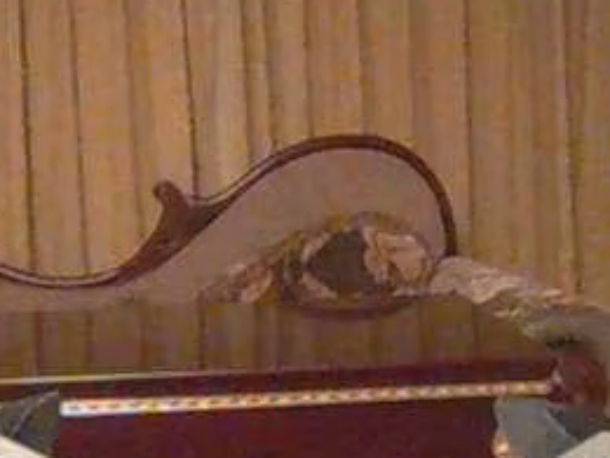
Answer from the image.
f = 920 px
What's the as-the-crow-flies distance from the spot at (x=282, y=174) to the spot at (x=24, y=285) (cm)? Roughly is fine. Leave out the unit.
79

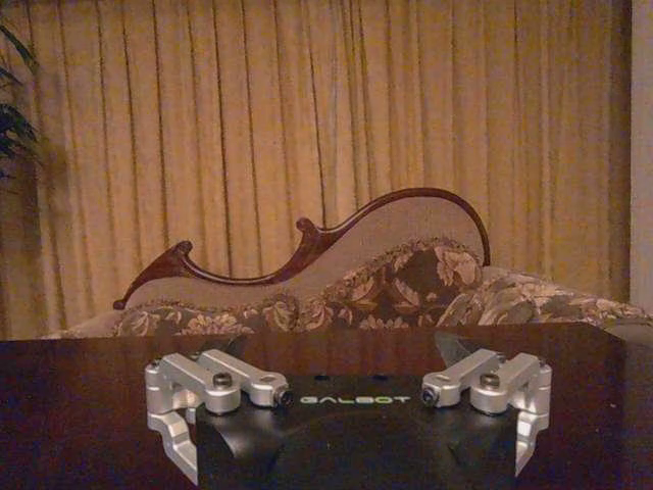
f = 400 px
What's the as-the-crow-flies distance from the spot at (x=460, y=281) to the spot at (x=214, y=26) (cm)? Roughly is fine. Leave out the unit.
195

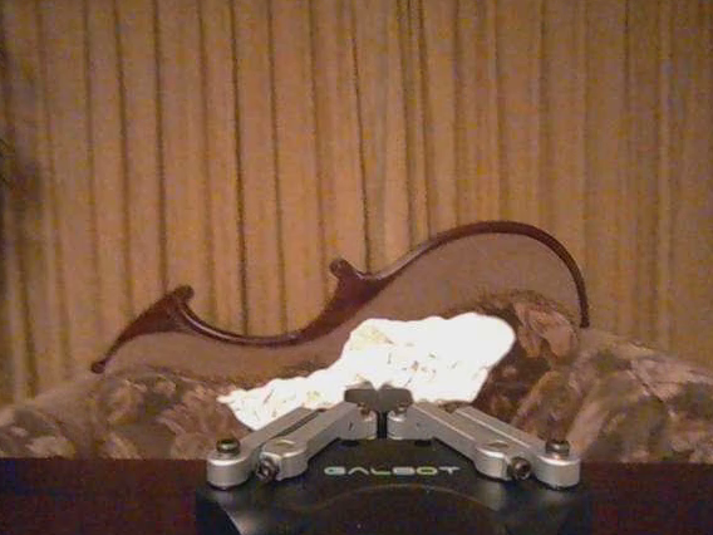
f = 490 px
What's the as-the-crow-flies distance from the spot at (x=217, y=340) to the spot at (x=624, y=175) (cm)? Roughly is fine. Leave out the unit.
181

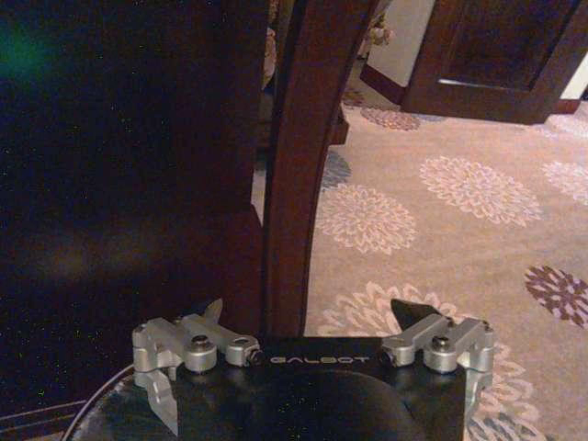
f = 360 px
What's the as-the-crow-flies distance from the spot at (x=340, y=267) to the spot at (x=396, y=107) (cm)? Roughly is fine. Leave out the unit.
130

